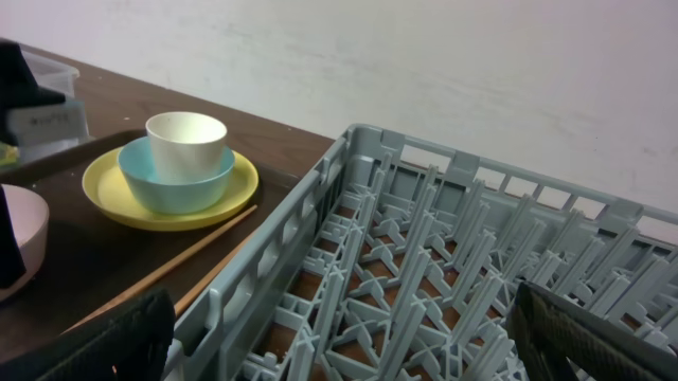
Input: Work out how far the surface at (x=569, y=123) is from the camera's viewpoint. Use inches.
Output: I'd say 19.9 inches.
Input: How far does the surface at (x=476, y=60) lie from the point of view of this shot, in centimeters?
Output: Maybe 51.0 centimeters.
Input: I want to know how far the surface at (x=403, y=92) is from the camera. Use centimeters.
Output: It's about 56.2 centimeters away.
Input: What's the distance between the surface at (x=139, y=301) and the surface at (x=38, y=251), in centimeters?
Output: roughly 26.6 centimeters
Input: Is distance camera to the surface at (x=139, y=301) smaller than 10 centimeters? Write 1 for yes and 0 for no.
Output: 1
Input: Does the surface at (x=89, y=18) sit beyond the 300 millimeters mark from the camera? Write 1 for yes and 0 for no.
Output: 1
